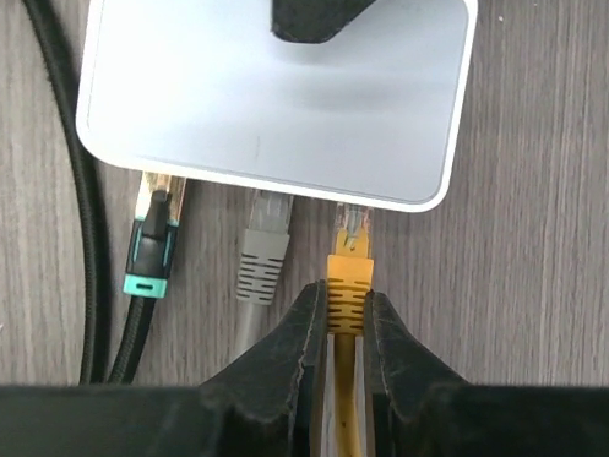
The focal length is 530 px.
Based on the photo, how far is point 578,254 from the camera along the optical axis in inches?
7.76

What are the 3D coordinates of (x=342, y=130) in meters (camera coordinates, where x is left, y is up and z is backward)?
(-0.011, 0.028, -0.150)

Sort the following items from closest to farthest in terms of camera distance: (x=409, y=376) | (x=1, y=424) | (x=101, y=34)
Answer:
(x=1, y=424), (x=409, y=376), (x=101, y=34)

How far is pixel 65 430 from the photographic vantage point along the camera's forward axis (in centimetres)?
3.4

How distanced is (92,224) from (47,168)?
0.065 feet

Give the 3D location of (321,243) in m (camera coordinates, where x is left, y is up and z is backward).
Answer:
(-0.006, -0.005, -0.175)

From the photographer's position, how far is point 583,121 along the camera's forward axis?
0.192 metres

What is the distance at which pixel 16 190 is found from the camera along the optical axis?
155mm

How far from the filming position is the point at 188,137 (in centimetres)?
14.5

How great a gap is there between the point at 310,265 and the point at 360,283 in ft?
0.107

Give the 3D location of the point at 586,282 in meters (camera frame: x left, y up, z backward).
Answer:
(-0.112, -0.021, -0.199)

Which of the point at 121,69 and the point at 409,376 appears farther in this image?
the point at 121,69

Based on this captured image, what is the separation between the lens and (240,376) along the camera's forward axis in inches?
3.34

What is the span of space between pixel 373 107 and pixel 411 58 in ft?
0.060

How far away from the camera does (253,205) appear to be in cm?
16.4

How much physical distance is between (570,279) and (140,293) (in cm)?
15.6

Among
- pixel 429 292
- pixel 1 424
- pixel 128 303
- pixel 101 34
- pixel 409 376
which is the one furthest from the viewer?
pixel 429 292

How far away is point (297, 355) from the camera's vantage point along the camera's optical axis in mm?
94

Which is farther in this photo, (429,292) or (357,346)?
(429,292)

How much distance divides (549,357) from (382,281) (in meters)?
0.079

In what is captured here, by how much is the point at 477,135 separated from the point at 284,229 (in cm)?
7.7

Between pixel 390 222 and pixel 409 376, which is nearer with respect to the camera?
pixel 409 376

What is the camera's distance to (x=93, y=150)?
0.471ft
